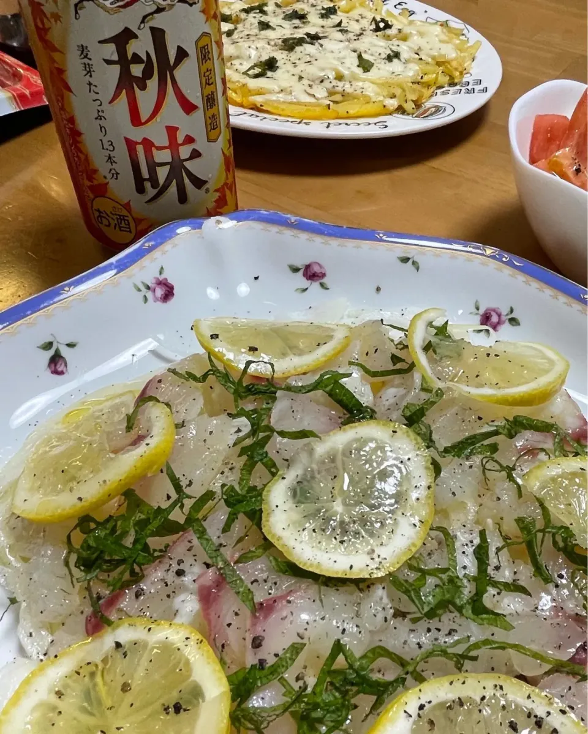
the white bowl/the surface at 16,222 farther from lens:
The surface at 16,222
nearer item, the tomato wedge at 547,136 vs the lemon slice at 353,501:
The lemon slice
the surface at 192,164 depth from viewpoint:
0.33 metres
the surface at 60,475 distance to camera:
0.27 metres
